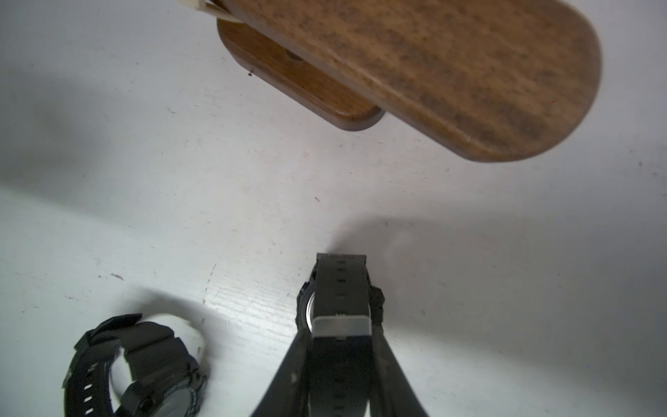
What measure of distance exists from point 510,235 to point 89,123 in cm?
31.1

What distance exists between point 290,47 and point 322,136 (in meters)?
0.070

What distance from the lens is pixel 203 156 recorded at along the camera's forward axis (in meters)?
0.169

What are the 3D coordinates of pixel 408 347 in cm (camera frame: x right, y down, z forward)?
(4.8, 8.5, 15.3)

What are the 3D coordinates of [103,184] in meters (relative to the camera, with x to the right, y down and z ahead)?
(-0.172, -0.016, 0.172)

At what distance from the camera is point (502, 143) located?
0.261 feet

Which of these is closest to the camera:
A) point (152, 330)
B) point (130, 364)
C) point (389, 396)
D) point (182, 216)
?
point (389, 396)

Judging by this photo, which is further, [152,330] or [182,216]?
[182,216]

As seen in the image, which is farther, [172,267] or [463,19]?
[172,267]

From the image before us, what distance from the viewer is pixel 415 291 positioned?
0.154m

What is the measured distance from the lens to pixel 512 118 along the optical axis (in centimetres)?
7.9

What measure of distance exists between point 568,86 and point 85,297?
29.1cm

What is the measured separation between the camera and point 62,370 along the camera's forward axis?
0.166 metres

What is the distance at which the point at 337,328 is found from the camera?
0.080 m

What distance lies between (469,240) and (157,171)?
0.733 feet

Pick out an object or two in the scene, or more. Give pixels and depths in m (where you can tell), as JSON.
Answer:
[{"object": "dark wooden stand", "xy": [433, 68], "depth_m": 0.082}, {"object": "black watch", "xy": [340, 285]}]

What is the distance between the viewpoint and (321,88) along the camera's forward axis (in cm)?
14.7

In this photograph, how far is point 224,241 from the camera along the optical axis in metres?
0.164
